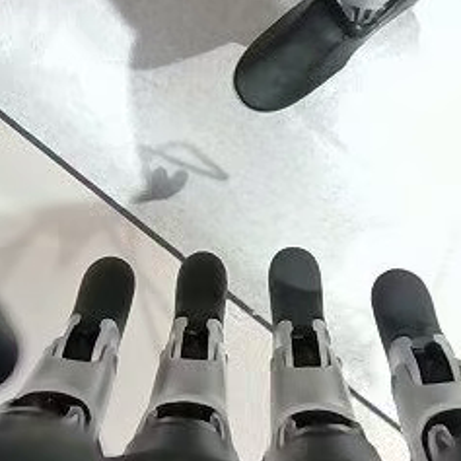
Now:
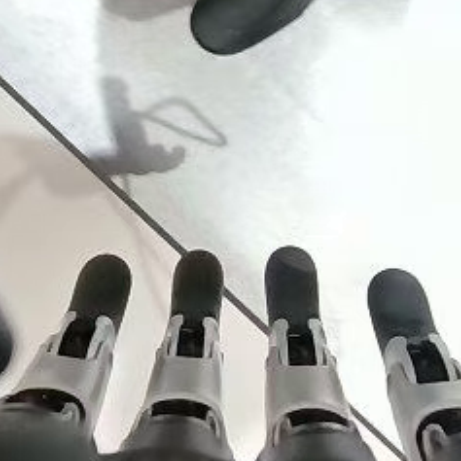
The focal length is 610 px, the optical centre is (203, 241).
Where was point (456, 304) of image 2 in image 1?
out of view
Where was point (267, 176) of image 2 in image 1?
[320, 224]
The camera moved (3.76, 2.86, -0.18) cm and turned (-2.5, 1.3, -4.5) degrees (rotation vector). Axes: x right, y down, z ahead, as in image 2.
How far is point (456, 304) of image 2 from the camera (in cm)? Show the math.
Match in image 1: out of view, so can't triangulate
Depth by eye ≈ 58.7 cm
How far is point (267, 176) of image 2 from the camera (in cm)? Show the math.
Match in image 1: (320, 224)
Lens distortion: small
Without the rotation = (320, 224) rotated by (2.5, -1.3, 4.5) degrees = (308, 206)
Parallax in x = 308 - 267 = 41 px
Pixels from centre = 308 - 203 = 105 px
Depth = (focal length × move right - pixels from centre × move ahead) / parallax = (610 × 3.76 - 105 × (-0.18)) / 41 = (2293.6 - (-18.9)) / 41 = 2312.5 / 41 = 56.4 cm
